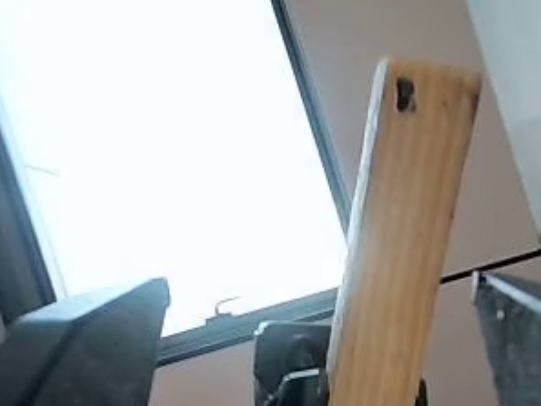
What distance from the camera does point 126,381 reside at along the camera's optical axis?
0.289 feet

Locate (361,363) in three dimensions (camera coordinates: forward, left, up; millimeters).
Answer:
(149, -25, -45)

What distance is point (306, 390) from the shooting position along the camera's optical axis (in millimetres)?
171

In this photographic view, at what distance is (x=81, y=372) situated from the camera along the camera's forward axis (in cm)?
7.5

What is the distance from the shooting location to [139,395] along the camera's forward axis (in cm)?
9.3

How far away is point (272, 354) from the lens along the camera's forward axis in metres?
0.237

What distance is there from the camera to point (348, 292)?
152mm

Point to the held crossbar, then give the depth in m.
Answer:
(385, 281), 0.150 m

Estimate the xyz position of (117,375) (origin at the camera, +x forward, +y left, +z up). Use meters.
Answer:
(0.085, 0.023, -0.026)

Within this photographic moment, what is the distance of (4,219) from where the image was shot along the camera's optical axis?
1570 millimetres

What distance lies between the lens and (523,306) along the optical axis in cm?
7.7
